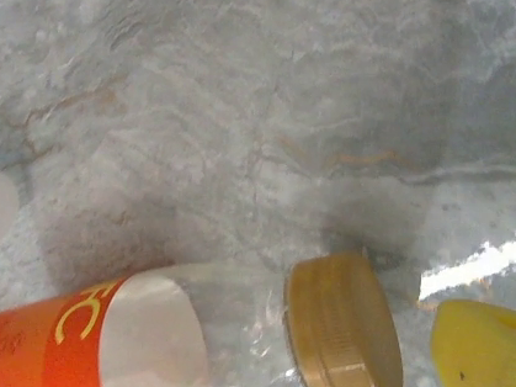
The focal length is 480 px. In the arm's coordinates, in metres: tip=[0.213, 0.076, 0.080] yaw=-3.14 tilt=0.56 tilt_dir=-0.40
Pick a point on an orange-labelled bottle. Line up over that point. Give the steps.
Orange-labelled bottle: at (94, 361)
Going straight down, the gripper lands at: (317, 211)
Gap right in the picture ~ -0.048 m
Gap up in the picture ~ -0.037 m
Picture right, in the arm's axes = (cos(yaw), sin(yaw)) = (cos(-3.14), sin(-3.14)) = (-1.000, -0.002)
Picture up, in the arm's axes = (-sin(yaw), cos(yaw)) = (0.002, -1.000)
Move = gap right * picture right + gap up * picture up = -0.048 * (-1.000, -0.002) + (-0.037) * (0.002, -1.000) = (0.048, 0.037) m
New position = tip + move = (0.213, 0.076) + (0.048, 0.037) = (0.261, 0.113) m
Length of the move = sqrt(0.048**2 + 0.037**2) = 0.061 m
Lined up already (within 0.02 m)? 0.061 >= 0.02, so no
